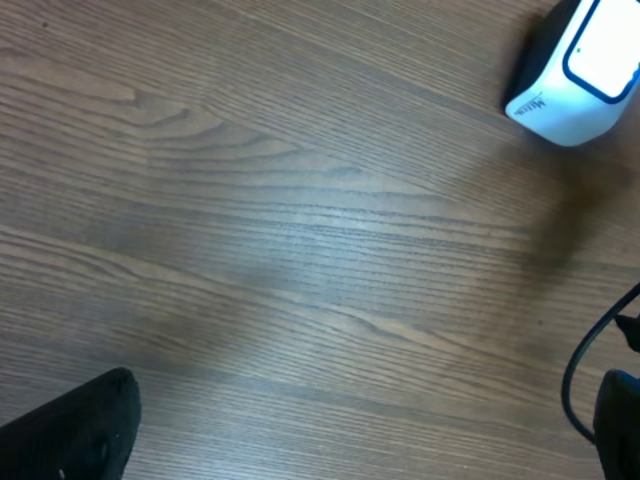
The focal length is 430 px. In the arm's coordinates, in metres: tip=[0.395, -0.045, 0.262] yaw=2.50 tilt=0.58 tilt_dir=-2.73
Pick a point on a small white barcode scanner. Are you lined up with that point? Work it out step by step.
Small white barcode scanner: pixel (595, 42)
Where the gripper would land: (258, 292)
Gap right in the picture ≈ 0.266 m
Gap up in the picture ≈ 0.215 m
Picture right, in the arm's axes = (cos(yaw), sin(yaw)) = (cos(2.50), sin(2.50)) = (-0.801, 0.598)
Picture up, in the arm's axes = (-sin(yaw), cos(yaw)) = (-0.598, -0.801)
Move = gap right × picture right + gap up × picture up = 0.266 × (-0.801, 0.598) + 0.215 × (-0.598, -0.801) = (-0.342, -0.013) m
Goal = tip + move = (0.395, -0.045) + (-0.342, -0.013) = (0.053, -0.058) m
Length of the move = √((-0.342)² + (-0.013)²) = 0.342 m
Lined up (within 0.02 m)? 0.342 ≥ 0.02, so no
